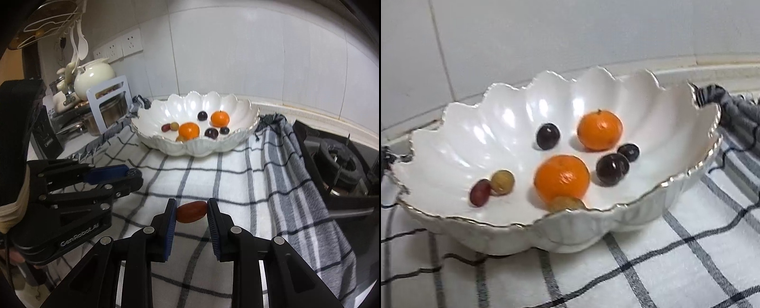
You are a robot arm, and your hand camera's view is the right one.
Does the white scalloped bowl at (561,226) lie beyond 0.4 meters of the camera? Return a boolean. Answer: false
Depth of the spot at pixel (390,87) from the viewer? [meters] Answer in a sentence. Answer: Its depth is about 0.387 meters.
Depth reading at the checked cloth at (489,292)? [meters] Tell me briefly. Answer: Close to 0.222 meters.
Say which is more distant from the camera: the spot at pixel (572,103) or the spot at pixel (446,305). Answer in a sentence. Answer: My answer is the spot at pixel (572,103).
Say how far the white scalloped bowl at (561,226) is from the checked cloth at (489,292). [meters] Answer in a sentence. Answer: It comes to 0.087 meters.
